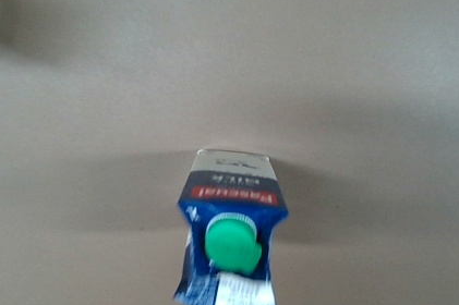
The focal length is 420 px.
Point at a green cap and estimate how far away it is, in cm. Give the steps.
Pixel: (232, 248)
Edges: (233, 214), (233, 271)
Size in the image = 271 − 214 = 57 px
Actual size ≈ 3.6 cm
Depth = focal length × actual size / size in the image = 420 × 3.6 / 57 = 26.5 cm
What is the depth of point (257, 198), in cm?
28.1
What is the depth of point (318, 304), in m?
0.49
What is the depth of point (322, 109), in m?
0.43
